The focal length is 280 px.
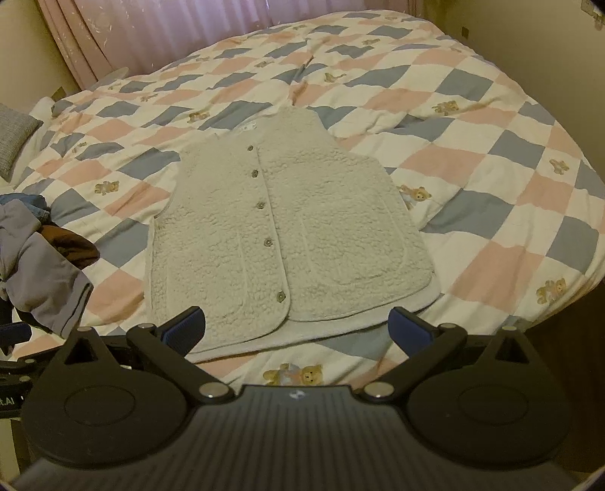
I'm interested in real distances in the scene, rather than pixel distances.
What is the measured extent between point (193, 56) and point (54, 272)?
1.155m

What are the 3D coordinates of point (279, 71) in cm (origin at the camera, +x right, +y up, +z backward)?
(-5.8, 56.3, -81.9)

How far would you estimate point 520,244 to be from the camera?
1.295ft

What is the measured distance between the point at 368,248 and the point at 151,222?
0.438m

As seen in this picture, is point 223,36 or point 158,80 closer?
point 158,80

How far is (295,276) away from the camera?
42.5cm

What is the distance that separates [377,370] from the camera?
35.4 centimetres

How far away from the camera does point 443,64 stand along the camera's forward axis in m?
0.655

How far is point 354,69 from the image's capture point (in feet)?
2.555

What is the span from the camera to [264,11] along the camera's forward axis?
143.3cm

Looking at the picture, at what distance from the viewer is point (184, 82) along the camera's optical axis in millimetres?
928

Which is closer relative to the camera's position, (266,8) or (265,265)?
(265,265)

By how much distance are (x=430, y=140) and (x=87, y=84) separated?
230.5cm

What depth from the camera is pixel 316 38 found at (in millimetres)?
948

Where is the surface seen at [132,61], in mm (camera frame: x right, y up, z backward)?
(-1181, 1293, -1475)

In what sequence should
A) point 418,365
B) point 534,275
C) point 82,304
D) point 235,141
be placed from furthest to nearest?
point 235,141 → point 82,304 → point 534,275 → point 418,365

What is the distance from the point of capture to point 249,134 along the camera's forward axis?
654mm

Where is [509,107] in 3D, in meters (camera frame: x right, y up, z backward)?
(0.629, 0.396, -0.590)

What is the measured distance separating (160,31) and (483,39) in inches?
90.93

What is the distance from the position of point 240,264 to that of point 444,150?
0.486 meters

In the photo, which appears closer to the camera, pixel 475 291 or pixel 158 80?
pixel 475 291

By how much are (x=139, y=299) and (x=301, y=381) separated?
1.100ft

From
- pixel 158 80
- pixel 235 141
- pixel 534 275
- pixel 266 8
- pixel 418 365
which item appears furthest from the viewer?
pixel 266 8
